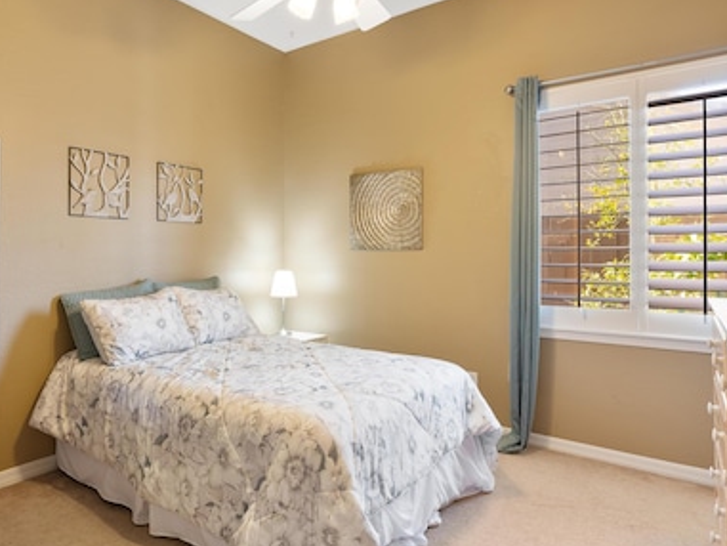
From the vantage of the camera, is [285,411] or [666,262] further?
[666,262]

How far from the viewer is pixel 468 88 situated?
3659 millimetres

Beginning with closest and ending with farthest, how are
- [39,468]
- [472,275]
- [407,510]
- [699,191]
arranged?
[407,510]
[39,468]
[699,191]
[472,275]

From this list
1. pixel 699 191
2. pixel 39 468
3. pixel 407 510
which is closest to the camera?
pixel 407 510

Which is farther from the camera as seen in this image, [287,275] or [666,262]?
[287,275]

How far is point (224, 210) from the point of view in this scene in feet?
12.6

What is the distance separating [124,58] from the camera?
3030 mm

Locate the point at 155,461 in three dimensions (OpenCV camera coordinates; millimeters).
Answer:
(-908, 811, 2082)

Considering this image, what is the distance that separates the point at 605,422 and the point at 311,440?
229 centimetres

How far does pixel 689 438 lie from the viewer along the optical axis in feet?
10.5

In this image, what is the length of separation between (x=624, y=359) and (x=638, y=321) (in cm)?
24

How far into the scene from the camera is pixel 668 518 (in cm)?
272

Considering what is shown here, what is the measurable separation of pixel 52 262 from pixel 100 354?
634 mm

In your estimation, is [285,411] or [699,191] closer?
[285,411]

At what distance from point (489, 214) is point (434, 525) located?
1.99 metres

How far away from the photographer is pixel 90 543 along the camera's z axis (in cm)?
206

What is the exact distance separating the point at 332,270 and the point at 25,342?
237cm

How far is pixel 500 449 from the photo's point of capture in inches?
135

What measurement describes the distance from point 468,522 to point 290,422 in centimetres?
121

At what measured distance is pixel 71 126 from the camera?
8.96 feet

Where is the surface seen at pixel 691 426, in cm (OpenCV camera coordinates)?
(171, 83, 318)

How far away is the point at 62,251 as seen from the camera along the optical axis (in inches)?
107

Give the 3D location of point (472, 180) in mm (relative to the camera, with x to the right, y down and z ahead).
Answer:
(688, -634, 3670)
